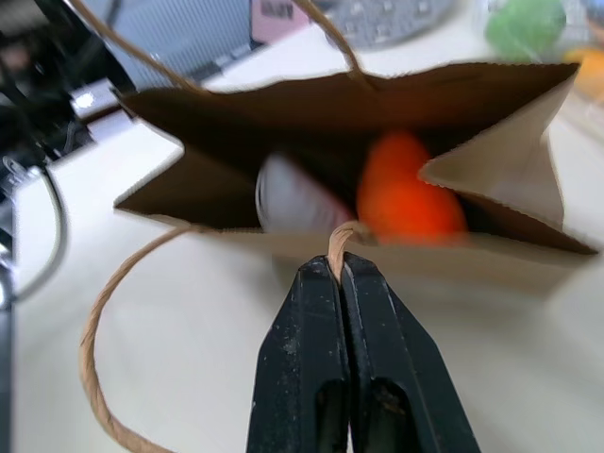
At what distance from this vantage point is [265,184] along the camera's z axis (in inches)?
8.51

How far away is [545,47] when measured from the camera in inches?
13.35

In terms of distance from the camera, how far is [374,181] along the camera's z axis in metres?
0.21

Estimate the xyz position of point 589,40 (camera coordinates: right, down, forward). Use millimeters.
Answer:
(254, -163, 321)

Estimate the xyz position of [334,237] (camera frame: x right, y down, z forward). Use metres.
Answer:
(0.010, 0.003, 0.103)

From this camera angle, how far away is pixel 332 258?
0.294 feet

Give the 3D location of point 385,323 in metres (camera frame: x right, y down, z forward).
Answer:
(0.016, 0.017, 0.066)

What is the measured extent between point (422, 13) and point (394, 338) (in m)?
0.55

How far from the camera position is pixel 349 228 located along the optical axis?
111 millimetres

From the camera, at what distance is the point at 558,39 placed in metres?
0.34

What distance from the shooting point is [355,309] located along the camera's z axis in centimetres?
7.0

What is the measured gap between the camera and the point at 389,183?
0.654 ft

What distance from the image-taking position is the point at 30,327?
337mm

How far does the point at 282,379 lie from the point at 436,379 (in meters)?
0.03
